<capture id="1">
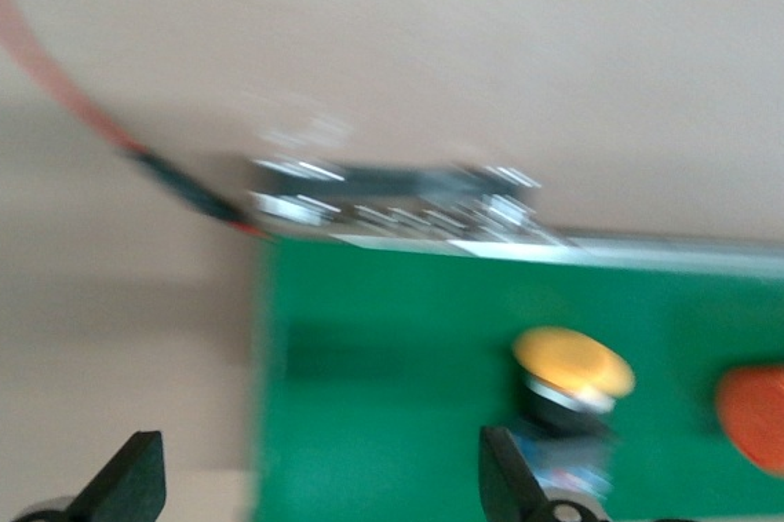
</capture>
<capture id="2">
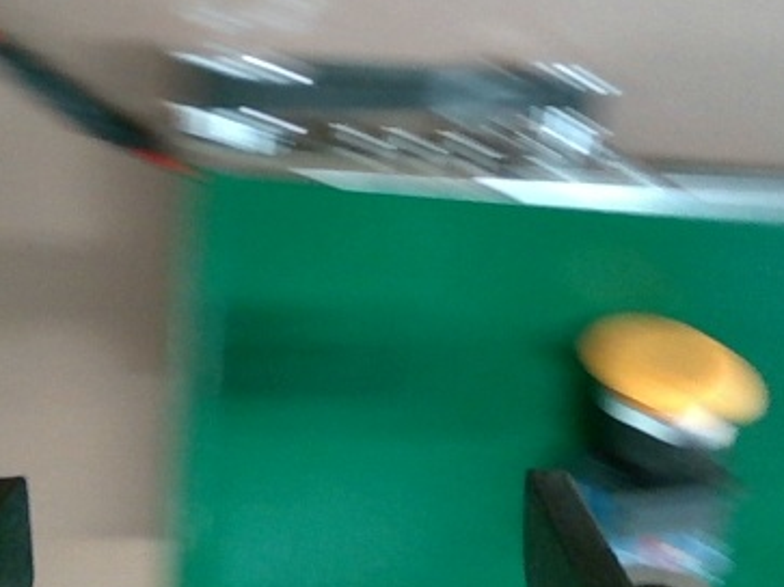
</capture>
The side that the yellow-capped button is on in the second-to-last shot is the right.
